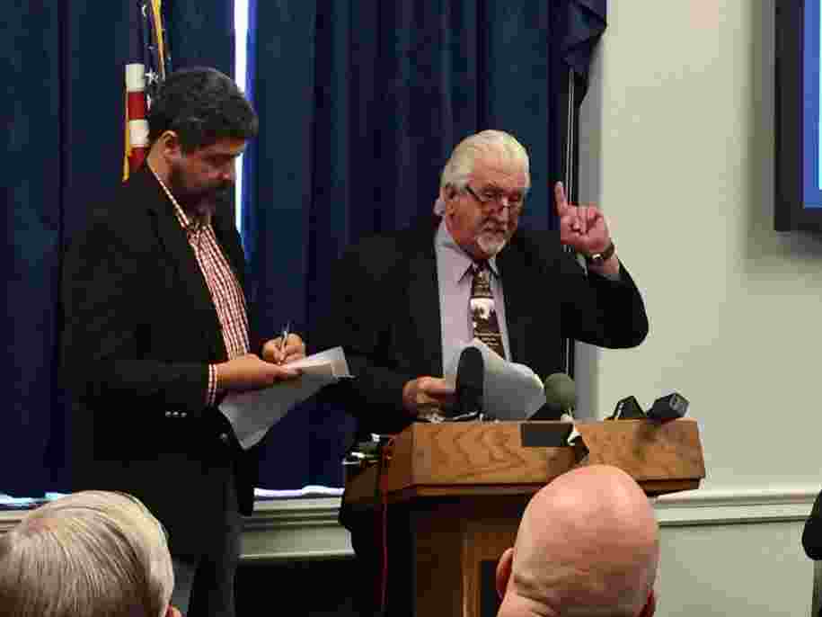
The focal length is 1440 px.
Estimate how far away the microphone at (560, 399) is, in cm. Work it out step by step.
Edges: (558, 372), (563, 419)
Real size across the view ≈ 9.9 cm
Size in pixels = √((563 − 558)² + (419 − 372)²) = 47 px
Distance from the camera = focal length × real size / size in pixels = 1440 × 9.9 / 47 = 303.3 cm
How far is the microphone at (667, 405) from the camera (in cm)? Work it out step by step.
Edges: (646, 414), (689, 401)
Real size across the view ≈ 9.2 cm
Size in pixels = √((689 − 646)² + (414 − 401)²) = 45 px
Distance from the camera = focal length × real size / size in pixels = 1440 × 9.2 / 45 = 294.4 cm
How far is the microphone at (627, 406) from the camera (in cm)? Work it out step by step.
Edges: (608, 417), (646, 416)
Real size across the view ≈ 8.4 cm
Size in pixels = √((646 − 608)² + (417 − 416)²) = 38 px
Distance from the camera = focal length × real size / size in pixels = 1440 × 8.4 / 38 = 318.3 cm
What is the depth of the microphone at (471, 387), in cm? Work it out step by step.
Edges: (470, 346), (468, 419)
Real size across the view ≈ 15.3 cm
Size in pixels = √((470 − 468)² + (419 − 346)²) = 73 px
Distance from the camera = focal length × real size / size in pixels = 1440 × 15.3 / 73 = 301.8 cm
